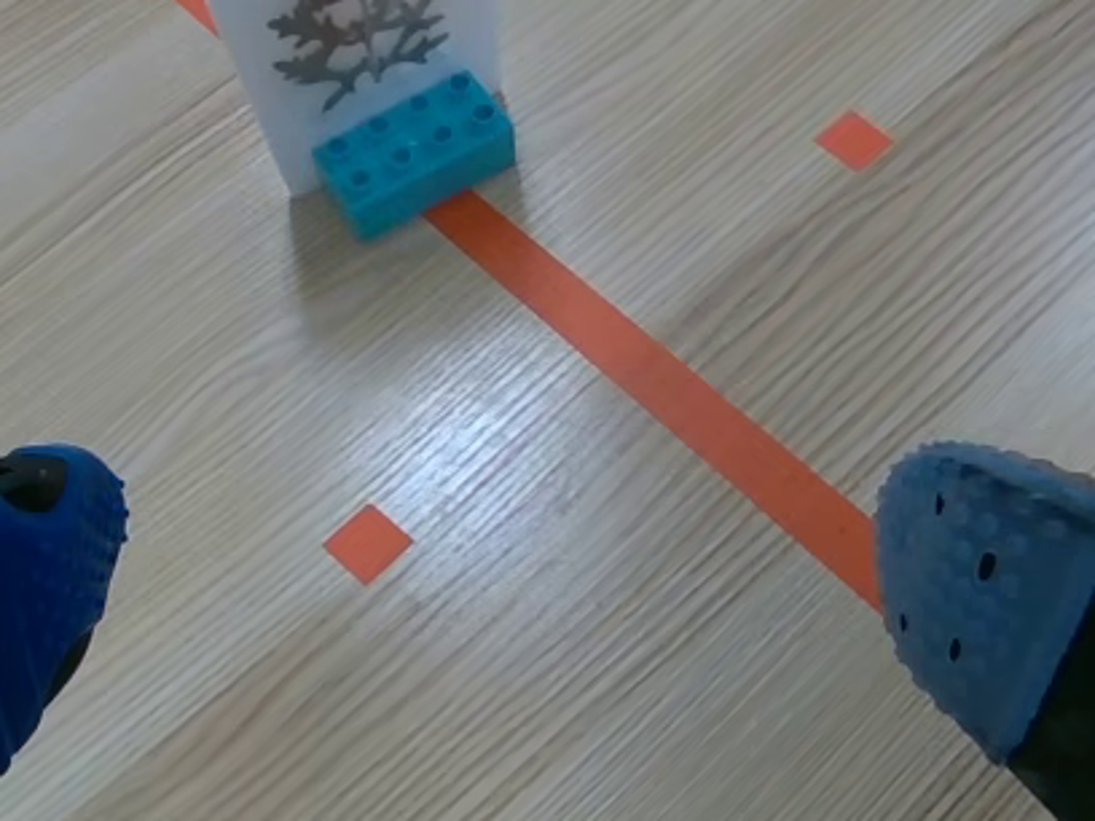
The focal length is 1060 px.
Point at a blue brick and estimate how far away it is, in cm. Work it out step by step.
Location: (422, 151)
Opposite edges: (333, 198), (502, 111)
Apparent size = sqrt((502 - 333)**2 + (198 - 111)**2) = 190 px
Physical size ~ 6.5 cm
Depth = focal length * physical size / apparent size = 1060 * 6.5 / 190 = 36.3 cm
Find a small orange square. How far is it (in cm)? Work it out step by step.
Location: (369, 540)
Opposite edges: (344, 567), (390, 521)
Apparent size = sqrt((390 - 344)**2 + (567 - 521)**2) = 65 px
Physical size ~ 2.0 cm
Depth = focal length * physical size / apparent size = 1060 * 2.0 / 65 = 32.6 cm
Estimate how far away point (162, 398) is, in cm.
35.6
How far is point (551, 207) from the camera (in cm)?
36.5
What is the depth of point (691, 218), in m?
0.355
